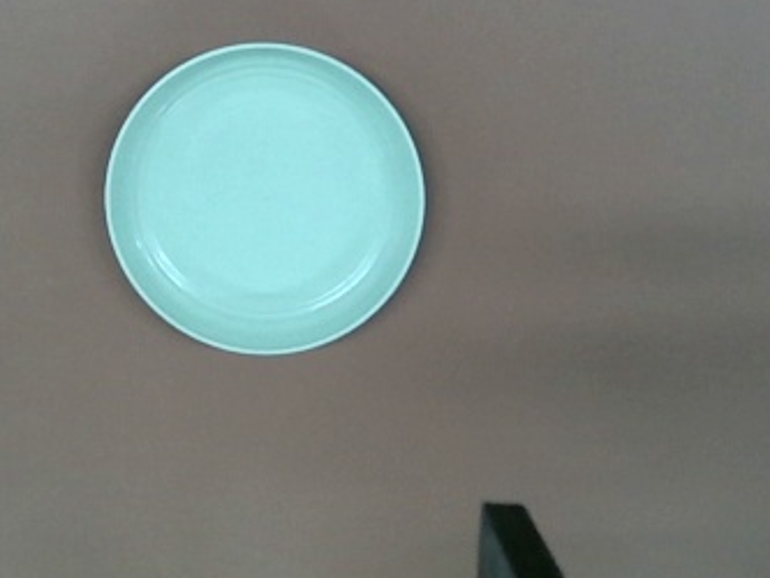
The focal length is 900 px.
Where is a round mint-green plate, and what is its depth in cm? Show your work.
Location: (264, 199)
Edge pixels: (105, 198), (424, 198)
Size in the image = 424 - 105 = 319 px
True size ≈ 20.0 cm
Distance from the camera = focal length × true size / size in the image = 900 × 20.0 / 319 = 56.4 cm
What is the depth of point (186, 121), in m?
0.564
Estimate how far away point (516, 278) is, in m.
0.587
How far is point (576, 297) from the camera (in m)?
0.588
